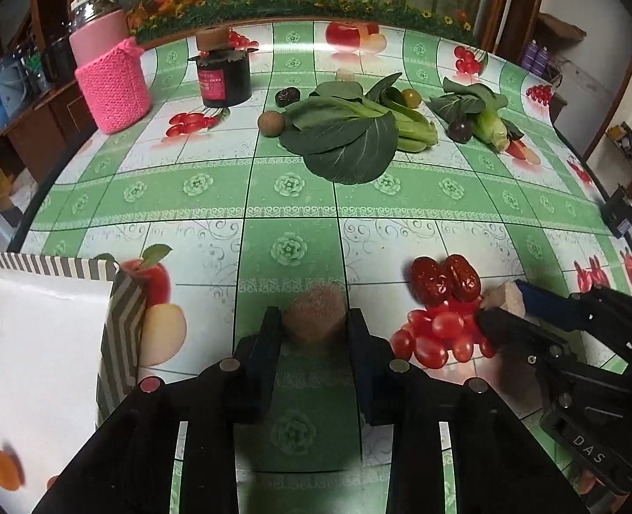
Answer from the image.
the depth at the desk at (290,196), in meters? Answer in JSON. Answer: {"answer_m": 0.170}
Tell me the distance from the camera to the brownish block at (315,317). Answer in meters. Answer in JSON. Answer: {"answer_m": 0.113}
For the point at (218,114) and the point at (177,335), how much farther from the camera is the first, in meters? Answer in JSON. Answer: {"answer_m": 0.111}
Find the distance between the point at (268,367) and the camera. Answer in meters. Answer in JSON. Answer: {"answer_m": 0.083}
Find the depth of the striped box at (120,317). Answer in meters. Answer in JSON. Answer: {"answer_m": 0.094}
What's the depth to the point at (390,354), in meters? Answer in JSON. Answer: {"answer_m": 0.088}
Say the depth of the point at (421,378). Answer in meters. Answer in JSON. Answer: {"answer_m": 0.072}
